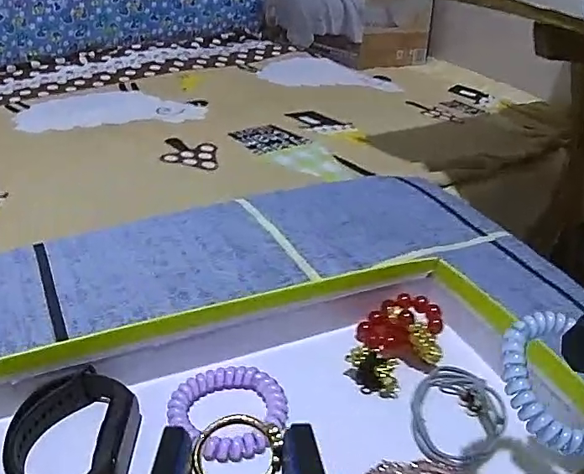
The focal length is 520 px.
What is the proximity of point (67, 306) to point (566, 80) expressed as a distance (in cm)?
126.0

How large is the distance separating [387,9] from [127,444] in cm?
127.2

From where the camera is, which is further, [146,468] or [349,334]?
[349,334]

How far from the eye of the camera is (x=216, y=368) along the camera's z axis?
240 mm

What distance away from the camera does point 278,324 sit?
0.856ft

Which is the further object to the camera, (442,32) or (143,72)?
(442,32)

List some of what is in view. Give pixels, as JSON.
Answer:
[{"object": "grey hair ties", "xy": [456, 415]}, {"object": "gold ring", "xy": [234, 455]}, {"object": "purple coil band", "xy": [230, 403]}]

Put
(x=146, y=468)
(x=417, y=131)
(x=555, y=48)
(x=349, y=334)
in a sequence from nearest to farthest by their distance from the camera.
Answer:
(x=146, y=468), (x=349, y=334), (x=555, y=48), (x=417, y=131)

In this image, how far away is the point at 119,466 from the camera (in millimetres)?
180

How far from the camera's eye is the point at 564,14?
0.401m

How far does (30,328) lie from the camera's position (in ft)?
0.851

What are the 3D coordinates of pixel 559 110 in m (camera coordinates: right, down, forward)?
(0.576, -0.286, 0.985)

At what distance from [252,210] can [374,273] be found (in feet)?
0.453

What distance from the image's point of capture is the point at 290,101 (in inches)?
37.20

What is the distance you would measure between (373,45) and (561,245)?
675 mm

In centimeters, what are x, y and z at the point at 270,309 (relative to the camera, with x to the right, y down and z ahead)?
(-1.1, 3.6, 25.6)

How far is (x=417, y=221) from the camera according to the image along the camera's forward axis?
0.400 metres

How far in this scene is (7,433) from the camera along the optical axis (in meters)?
0.180
